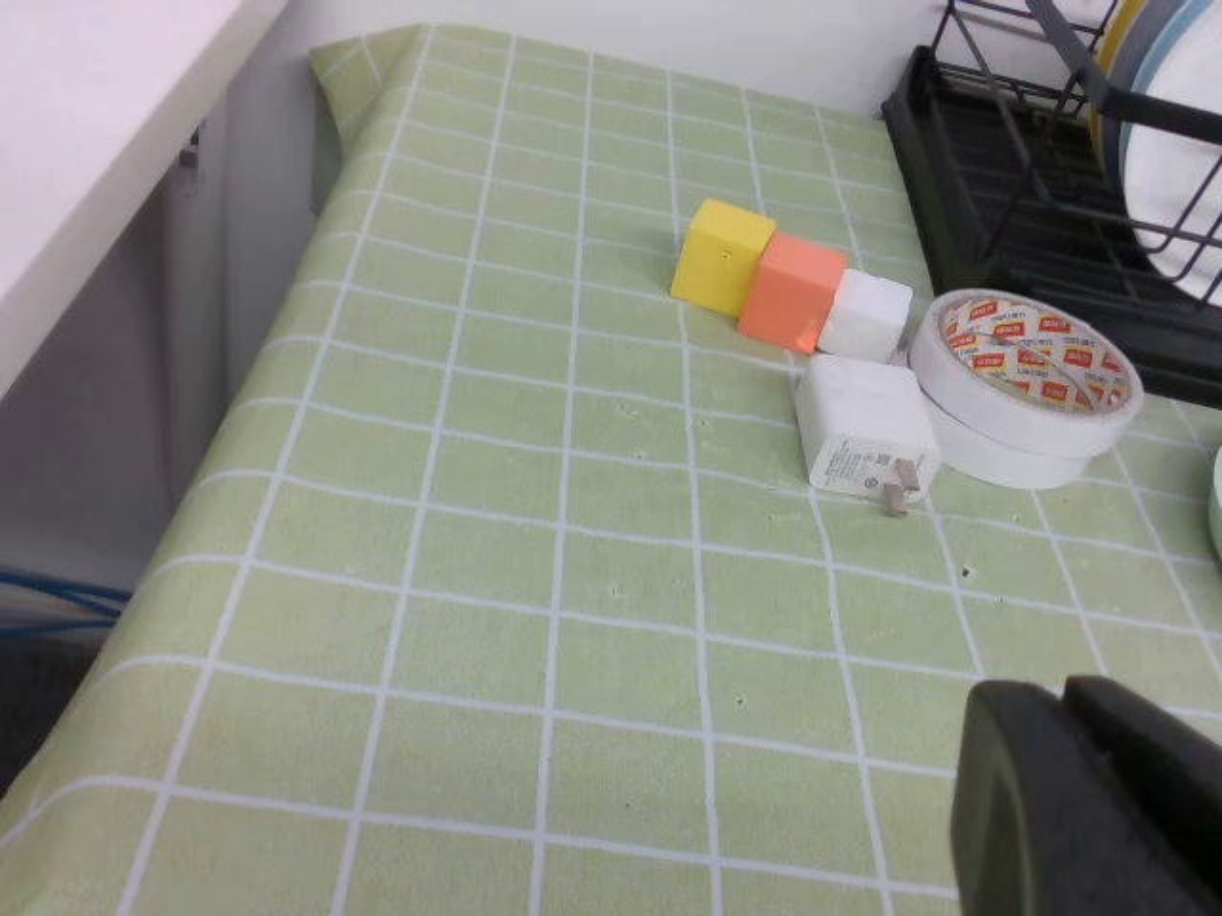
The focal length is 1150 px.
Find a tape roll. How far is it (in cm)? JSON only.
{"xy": [1024, 373], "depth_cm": 52.8}
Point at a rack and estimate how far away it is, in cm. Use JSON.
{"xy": [982, 191], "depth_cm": 65.5}
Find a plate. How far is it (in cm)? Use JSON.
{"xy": [1165, 166], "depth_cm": 57.5}
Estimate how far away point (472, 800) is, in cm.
31.3
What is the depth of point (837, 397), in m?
0.452
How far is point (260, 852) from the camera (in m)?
0.290
